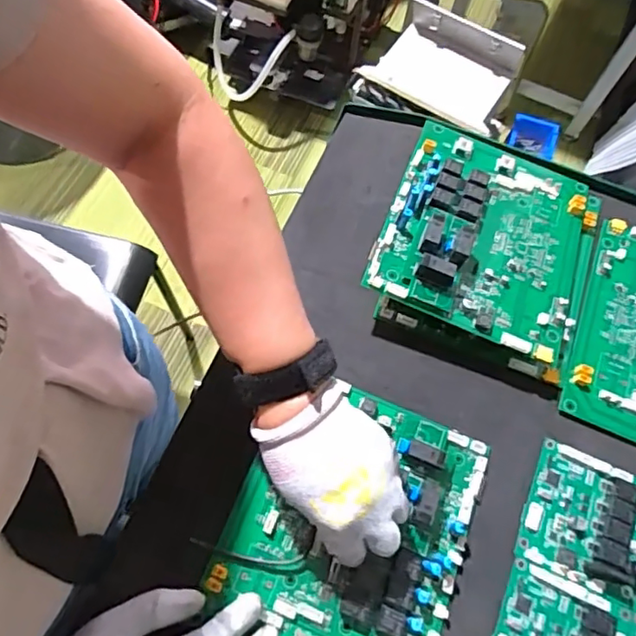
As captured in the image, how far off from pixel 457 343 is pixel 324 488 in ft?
0.632

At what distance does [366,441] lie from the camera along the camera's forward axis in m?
0.383

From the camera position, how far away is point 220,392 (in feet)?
1.643

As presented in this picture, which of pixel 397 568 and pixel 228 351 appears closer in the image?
pixel 228 351

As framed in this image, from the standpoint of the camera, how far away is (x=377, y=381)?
0.485 m

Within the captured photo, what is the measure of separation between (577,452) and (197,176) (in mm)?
371

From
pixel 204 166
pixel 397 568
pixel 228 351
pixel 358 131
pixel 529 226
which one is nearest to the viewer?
pixel 204 166

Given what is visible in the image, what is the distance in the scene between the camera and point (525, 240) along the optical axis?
508mm

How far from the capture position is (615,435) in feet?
1.566

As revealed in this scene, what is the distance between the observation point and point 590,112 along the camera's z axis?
58.19 inches

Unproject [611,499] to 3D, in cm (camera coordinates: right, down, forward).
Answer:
(23.0, 13.8, 45.7)

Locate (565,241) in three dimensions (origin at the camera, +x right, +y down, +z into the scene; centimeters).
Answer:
(22.9, -7.3, 51.6)

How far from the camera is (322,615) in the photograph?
426mm

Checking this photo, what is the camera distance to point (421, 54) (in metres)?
1.229

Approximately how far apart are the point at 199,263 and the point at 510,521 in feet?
1.026

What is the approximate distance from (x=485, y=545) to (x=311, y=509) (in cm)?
16.1

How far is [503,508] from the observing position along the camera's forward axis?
0.458 metres

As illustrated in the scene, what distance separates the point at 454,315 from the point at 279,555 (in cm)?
23.0

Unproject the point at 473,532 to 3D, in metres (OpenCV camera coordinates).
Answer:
(0.120, 0.161, 0.452)

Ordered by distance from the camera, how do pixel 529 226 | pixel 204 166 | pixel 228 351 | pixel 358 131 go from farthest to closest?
1. pixel 358 131
2. pixel 529 226
3. pixel 228 351
4. pixel 204 166

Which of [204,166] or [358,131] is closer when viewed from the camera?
[204,166]

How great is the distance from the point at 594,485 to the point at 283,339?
28.8 cm

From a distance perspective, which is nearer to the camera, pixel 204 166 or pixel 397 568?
pixel 204 166
